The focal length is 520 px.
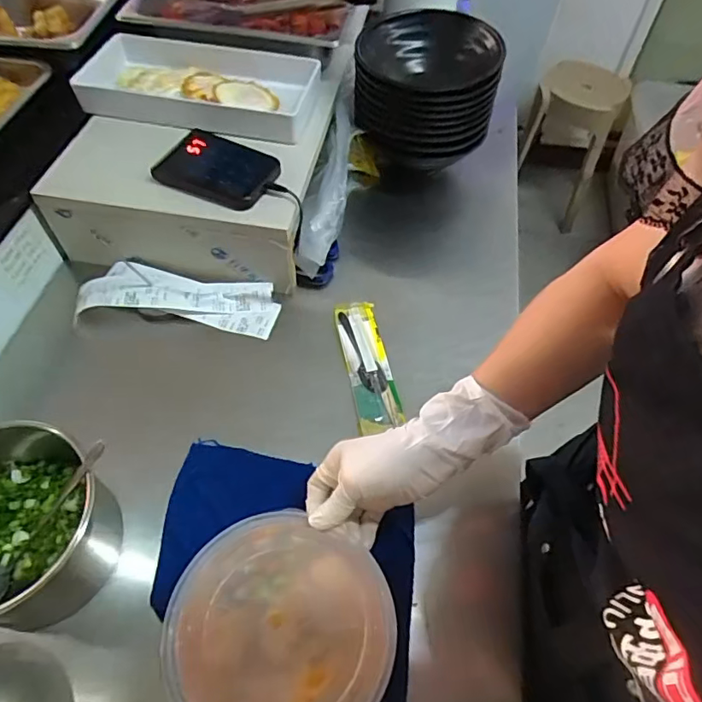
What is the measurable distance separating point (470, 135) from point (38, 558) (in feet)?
2.282

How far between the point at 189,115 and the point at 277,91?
14.5cm

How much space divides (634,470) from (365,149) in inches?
25.43

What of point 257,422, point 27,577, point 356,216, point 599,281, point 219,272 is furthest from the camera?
point 356,216

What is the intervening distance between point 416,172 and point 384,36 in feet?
0.618

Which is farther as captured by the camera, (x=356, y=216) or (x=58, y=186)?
(x=356, y=216)

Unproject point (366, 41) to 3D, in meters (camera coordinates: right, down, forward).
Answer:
(0.022, -0.425, 0.715)

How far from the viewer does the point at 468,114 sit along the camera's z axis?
684mm

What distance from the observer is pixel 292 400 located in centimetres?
59.6

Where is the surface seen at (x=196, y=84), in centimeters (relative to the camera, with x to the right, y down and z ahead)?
(-20.2, -34.8, 68.1)

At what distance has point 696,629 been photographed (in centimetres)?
21.0

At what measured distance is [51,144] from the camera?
0.709m

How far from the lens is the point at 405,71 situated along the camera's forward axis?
756 mm

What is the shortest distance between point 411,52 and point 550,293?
0.509 meters

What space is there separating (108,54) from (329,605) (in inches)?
29.61

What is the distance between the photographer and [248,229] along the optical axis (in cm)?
58.5

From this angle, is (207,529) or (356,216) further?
(356,216)

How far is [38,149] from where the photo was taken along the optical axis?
2.321 feet

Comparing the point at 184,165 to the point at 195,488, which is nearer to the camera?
the point at 195,488

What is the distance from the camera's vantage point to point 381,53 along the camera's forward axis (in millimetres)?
737

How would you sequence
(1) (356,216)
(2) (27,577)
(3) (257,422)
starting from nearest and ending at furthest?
1. (2) (27,577)
2. (3) (257,422)
3. (1) (356,216)

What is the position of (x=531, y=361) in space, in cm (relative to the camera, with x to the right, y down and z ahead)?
(14.2, 0.8, 40.9)

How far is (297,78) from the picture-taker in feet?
2.395
